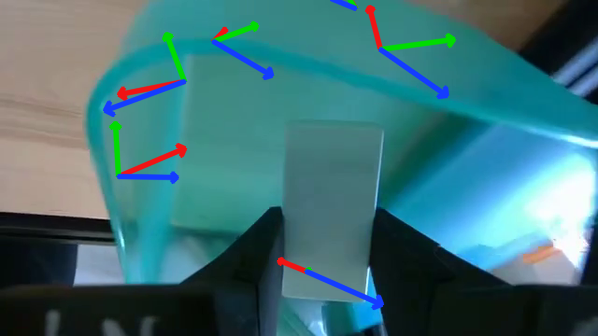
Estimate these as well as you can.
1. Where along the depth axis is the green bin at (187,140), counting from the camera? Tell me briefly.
Its depth is about 14.1cm.
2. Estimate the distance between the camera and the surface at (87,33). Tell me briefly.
Depth: 10.2cm.
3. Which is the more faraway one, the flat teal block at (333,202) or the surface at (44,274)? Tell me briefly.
I'd go with the surface at (44,274).
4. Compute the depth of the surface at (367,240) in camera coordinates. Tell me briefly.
Close to 9.1cm.
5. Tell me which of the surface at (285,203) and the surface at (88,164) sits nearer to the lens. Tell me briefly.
It's the surface at (285,203).
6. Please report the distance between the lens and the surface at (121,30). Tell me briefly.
It's about 10.3cm away.
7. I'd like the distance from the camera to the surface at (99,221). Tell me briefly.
That's 18.9cm.
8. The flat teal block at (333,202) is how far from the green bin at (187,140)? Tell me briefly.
I get 8.4cm.
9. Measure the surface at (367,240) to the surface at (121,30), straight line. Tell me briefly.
It's about 10.7cm.
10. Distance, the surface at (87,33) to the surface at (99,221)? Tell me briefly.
Around 13.0cm.
